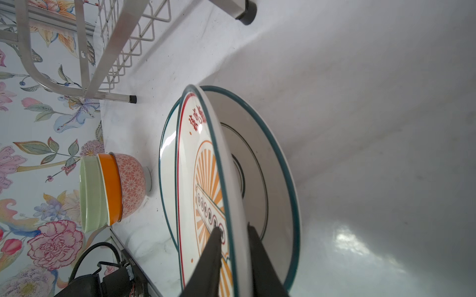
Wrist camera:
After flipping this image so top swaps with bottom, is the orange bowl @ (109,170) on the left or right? left
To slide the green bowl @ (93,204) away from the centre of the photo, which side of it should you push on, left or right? right
